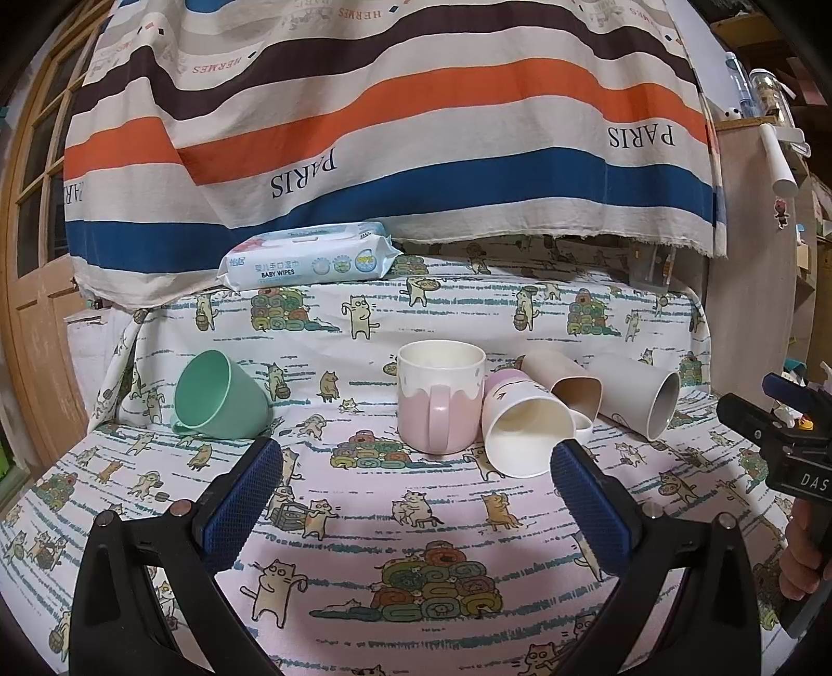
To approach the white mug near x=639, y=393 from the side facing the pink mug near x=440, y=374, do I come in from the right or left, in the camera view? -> left
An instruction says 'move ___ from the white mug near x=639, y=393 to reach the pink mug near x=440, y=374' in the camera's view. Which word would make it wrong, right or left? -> right
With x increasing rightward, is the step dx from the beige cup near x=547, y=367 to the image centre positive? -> no
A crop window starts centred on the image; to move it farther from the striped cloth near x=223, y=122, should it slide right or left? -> right
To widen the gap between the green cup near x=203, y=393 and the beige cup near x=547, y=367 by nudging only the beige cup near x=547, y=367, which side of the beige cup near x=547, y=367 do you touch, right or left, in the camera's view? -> left
